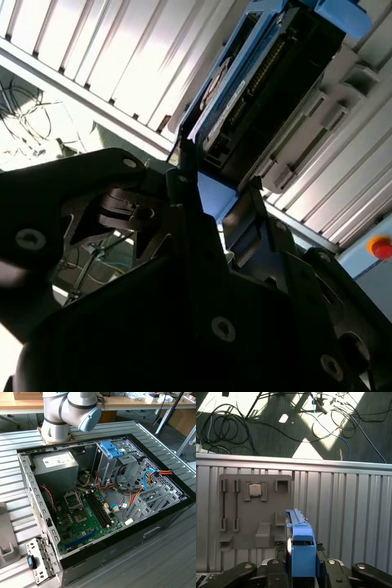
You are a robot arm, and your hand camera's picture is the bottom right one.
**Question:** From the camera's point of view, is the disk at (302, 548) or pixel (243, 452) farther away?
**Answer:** pixel (243, 452)

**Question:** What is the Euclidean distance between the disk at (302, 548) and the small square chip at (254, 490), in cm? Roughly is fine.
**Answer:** 34 cm

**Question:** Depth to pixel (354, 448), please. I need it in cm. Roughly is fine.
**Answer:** 135 cm

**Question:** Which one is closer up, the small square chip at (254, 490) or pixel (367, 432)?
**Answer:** the small square chip at (254, 490)

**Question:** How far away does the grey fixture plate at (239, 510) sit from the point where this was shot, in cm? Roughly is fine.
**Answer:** 46 cm

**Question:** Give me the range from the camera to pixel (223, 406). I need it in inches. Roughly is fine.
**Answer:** 49 in

